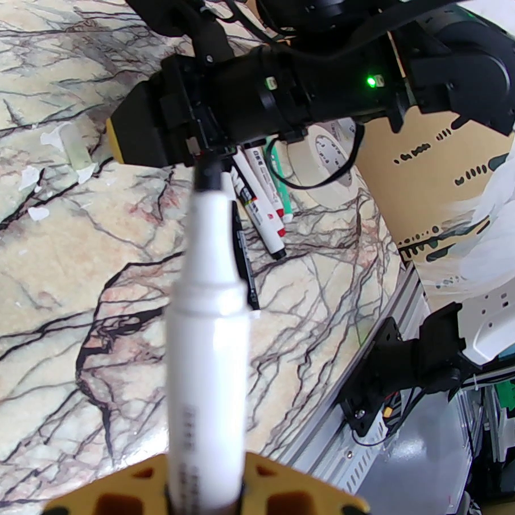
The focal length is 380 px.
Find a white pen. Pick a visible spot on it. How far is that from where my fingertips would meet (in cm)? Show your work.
Where the fingertips would meet: pixel (183, 455), depth ≈ 9.2 cm
White pen: pixel (207, 318), depth ≈ 5.8 cm
Forward = object depth - fingertip depth = 5.8 - 9.2 = -3.4 cm
Right of the fingertips ≈ 0.6 cm
Down from the fingertips ≈ -4.0 cm
Total distance = √(forward² + right² + down²) = √((-3.4)² + 0.6² + (-4.0)²) = 5.3 cm
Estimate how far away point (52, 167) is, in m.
0.263
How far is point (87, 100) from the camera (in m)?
0.301
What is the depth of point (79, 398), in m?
0.227
